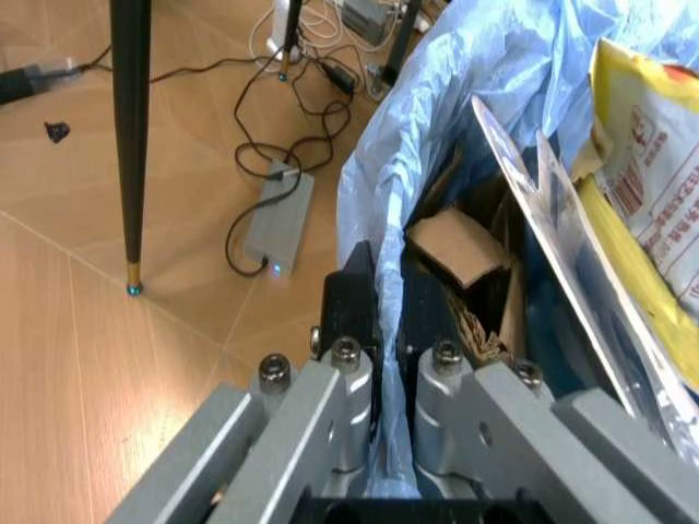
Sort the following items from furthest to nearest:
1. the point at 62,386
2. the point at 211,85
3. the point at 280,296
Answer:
the point at 211,85
the point at 280,296
the point at 62,386

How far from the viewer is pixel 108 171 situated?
92.7 cm

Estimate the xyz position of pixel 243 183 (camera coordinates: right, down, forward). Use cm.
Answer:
(-30.4, -17.4, 103.4)

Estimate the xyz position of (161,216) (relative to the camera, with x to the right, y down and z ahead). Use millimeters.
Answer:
(-484, -91, 920)

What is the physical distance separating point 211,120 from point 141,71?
2.105 feet

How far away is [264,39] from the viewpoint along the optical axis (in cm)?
133.0

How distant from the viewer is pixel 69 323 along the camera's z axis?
0.755m

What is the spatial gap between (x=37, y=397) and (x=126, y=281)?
234 millimetres

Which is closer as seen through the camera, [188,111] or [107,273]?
[107,273]

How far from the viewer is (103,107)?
3.289ft

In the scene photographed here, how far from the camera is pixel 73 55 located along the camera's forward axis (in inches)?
41.07

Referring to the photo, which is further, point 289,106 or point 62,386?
point 289,106

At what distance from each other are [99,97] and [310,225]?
2.177 ft

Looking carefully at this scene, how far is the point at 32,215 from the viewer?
824mm

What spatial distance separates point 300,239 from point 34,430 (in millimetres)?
646

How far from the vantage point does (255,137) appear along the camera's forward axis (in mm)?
1121

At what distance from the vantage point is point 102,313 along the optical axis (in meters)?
0.782
